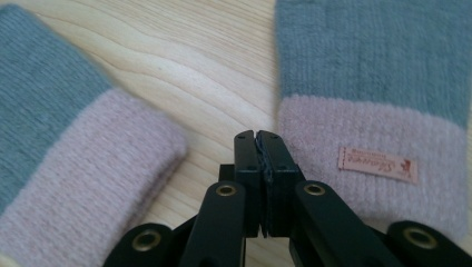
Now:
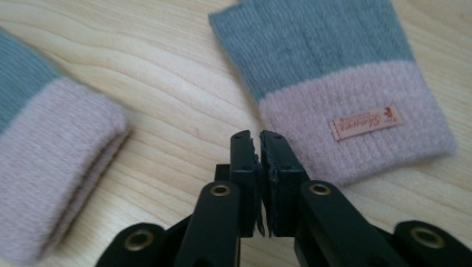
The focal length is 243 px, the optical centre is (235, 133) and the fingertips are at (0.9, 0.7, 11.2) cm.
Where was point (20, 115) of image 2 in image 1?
[71, 127]
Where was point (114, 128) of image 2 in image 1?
[174, 152]
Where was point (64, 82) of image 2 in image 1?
[117, 94]
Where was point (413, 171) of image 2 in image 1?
out of view
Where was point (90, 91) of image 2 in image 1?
[146, 107]
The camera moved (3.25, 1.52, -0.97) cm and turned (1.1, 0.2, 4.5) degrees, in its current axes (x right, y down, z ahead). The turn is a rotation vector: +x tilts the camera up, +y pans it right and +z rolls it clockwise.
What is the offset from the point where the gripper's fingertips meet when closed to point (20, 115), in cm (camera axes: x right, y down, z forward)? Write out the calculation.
Match in image 1: (71, 127)
Lens distortion: small
With the camera's turn undone = (71, 127) rotated by (-1.1, -0.2, -4.5) degrees = (70, 145)
Parallax in x = 70 - 20 = 50 px
Pixels from centre = 70 - 235 = -165 px
Depth = (focal length × move right - pixels from centre × move ahead) / parallax = (243 × 3.25 - (-165) × (-0.97)) / 50 = (789.75 - 160.05) / 50 = 629.7 / 50 = 12.6 cm
Right of the camera ≈ -11.3 cm
Down from the camera ≈ -1.0 cm
From the fingertips = (right, down, depth) - fingertips = (-11.3, -1.0, 12.6) - (0.9, 0.7, 11.2) = (-12.2, -1.7, 1.4) cm
Between the fingers? no
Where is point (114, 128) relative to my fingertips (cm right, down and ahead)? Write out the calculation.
Match in image 1: (174, 152)
Lens distortion: small
With the camera's turn undone = (174, 152) rotated by (-1.1, -0.2, -4.5) degrees = (175, 161)
Parallax in x = 175 - 114 = 61 px
Pixels from centre = 175 - 235 = -60 px
Depth = (focal length × move right - pixels from centre × move ahead) / parallax = (243 × 3.25 - (-60) × (-0.97)) / 61 = (789.75 - 58.2) / 61 = 731.55 / 61 = 12.0 cm
Right of the camera = (x - centre x) × depth / focal length = (114 - 235) × 12.0 / 243 = -6.0 cm
Down from the camera = (y - centre y) × depth / focal length = (128 - 133) × 12.0 / 243 = -0.2 cm
From the fingertips = (right, down, depth) - fingertips = (-6.0, -0.2, 12.0) - (0.9, 0.7, 11.2) = (-6.9, -0.9, 0.8) cm
Between the fingers? no
